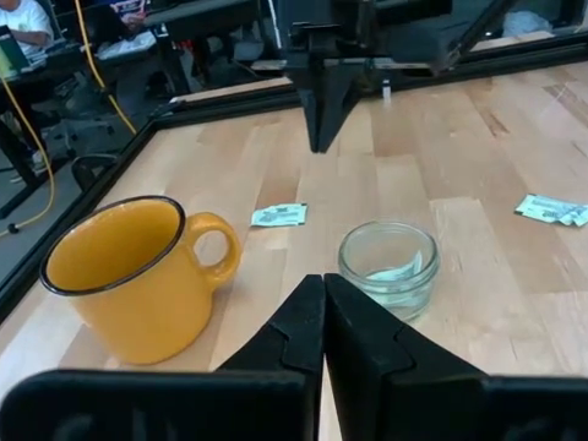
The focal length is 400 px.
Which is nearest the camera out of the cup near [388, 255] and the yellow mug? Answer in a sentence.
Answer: The nearer to the camera, of the cup near [388, 255] and the yellow mug, is the yellow mug.
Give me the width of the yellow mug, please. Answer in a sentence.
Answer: Width-wise, the yellow mug comes in at 4.7 in.
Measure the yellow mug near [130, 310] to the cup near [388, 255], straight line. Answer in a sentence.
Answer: The straight-line distance between the yellow mug near [130, 310] and the cup near [388, 255] is 8.0 in.
